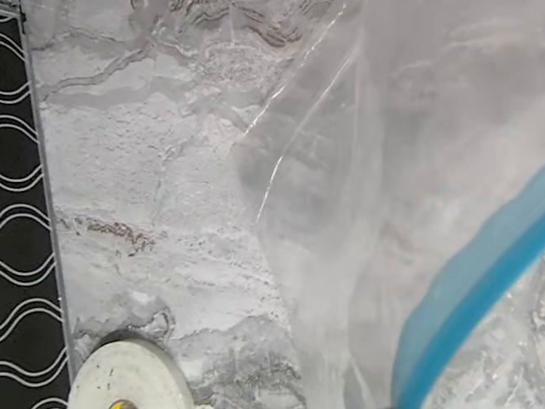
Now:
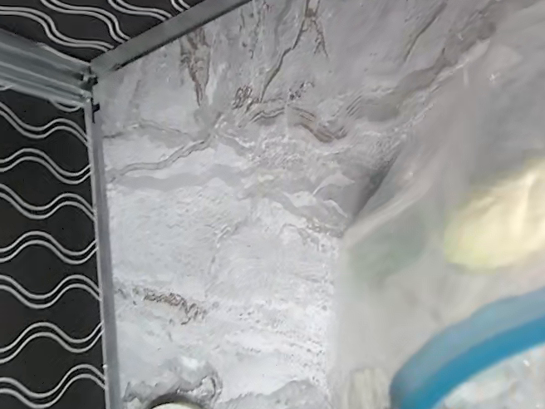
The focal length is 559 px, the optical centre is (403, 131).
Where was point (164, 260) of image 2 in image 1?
[106, 186]
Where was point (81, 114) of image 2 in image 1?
[12, 25]
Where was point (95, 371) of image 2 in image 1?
[50, 304]
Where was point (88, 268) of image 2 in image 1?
[34, 196]
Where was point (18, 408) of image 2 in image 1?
out of view
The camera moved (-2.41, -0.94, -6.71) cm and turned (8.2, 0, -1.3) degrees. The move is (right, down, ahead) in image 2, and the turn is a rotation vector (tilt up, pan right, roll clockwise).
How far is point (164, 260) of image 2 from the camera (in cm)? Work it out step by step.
In image 1: (106, 186)
Lens distortion: small, but non-square pixels can throw off triangulation
Depth by eye: about 50.7 cm
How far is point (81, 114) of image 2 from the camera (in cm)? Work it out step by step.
In image 1: (12, 25)
Lens distortion: small, but non-square pixels can throw off triangulation
Depth by eye: about 62.9 cm
